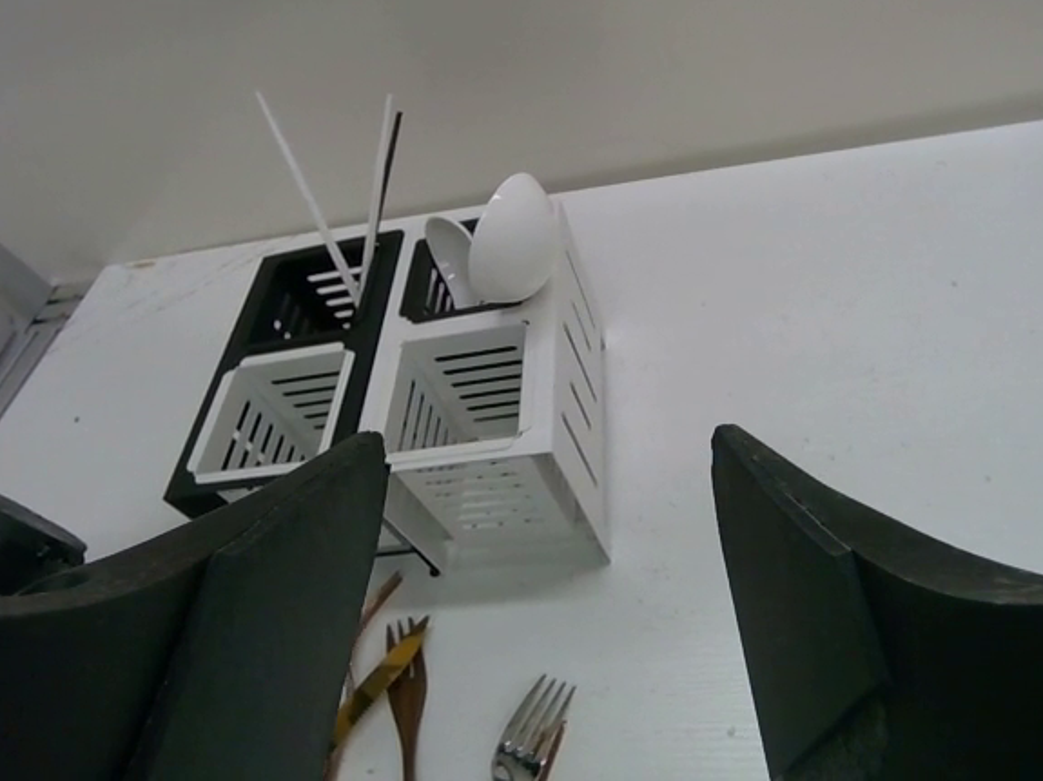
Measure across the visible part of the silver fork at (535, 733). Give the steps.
Real size ~ 3.0 cm
Endpoints: (509, 723), (560, 743)
Size in the image = sqrt((560 - 509)**2 + (743 - 723)**2) = 55 px
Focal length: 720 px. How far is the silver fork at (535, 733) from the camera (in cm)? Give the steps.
Depth = focal length * real size / size in the image = 720 * 3.0 / 55 = 39.3 cm
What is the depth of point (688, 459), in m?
0.461
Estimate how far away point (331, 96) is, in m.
0.616
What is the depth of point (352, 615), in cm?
12.5
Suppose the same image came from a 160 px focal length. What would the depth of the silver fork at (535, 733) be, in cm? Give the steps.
Depth = focal length * real size / size in the image = 160 * 3.0 / 55 = 8.7 cm
